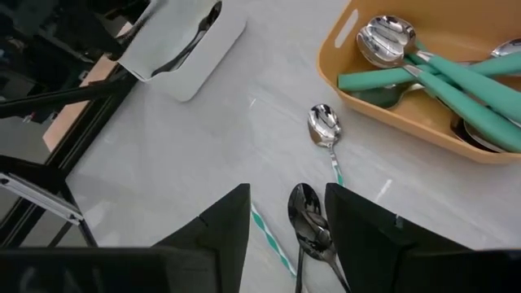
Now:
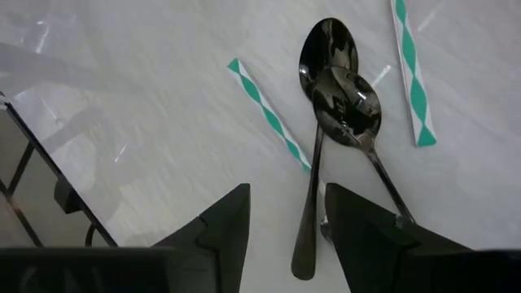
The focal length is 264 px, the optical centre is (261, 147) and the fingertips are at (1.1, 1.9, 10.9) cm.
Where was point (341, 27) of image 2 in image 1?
[309, 188]
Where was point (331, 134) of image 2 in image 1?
[307, 252]
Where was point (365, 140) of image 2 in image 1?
[328, 256]
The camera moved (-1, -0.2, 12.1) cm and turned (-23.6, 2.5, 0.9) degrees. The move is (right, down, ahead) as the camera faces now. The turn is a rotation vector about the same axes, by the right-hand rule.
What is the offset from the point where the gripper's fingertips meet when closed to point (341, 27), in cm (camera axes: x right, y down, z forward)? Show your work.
In image 1: (309, 188)
Lens distortion: small
Corrected for the turn = (309, 188) rotated by (23.6, -2.5, -0.9) degrees = (298, 77)
Parallax in y = 77 - 27 = 50 px
Pixels from centre = 77 - 147 = -70 px
Depth = (focal length * move down - pixels from centre * move ahead) / parallax = (264 * (-0.2) - (-70) * 12.1) / 50 = (-52.8 - (-847)) / 50 = 794.2 / 50 = 15.9 cm
Right of the camera = (x - centre x) * depth / focal length = (341 - 261) * 15.9 / 264 = 4.8 cm
Down from the camera = (y - centre y) * depth / focal length = (27 - 147) * 15.9 / 264 = -7.2 cm
Offset = (right, down, depth) - fingertips = (4.8, -7.2, 15.9) - (1.1, 1.9, 10.9) = (3.7, -9.1, 5.0) cm
Would closing now pinch that exact spot? no
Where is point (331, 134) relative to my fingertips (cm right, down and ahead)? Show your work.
In image 1: (307, 252)
Lens distortion: small
Corrected for the turn = (307, 252) rotated by (23.6, -2.5, -0.9) degrees = (293, 137)
Parallax in x = 293 - 331 = -38 px
Pixels from centre = 293 - 261 = 32 px
Depth = (focal length * move right - pixels from centre * move ahead) / parallax = (264 * (-1) - 32 * 12.1) / (-38) = (-264 - 387.2) / (-38) = -651.2 / (-38) = 17.1 cm
Right of the camera = (x - centre x) * depth / focal length = (331 - 261) * 17.1 / 264 = 4.5 cm
Down from the camera = (y - centre y) * depth / focal length = (134 - 147) * 17.1 / 264 = -0.8 cm
Offset = (right, down, depth) - fingertips = (4.5, -0.8, 17.1) - (1.1, 1.9, 10.9) = (3.4, -2.7, 6.2) cm
Would closing now pinch that exact spot? no
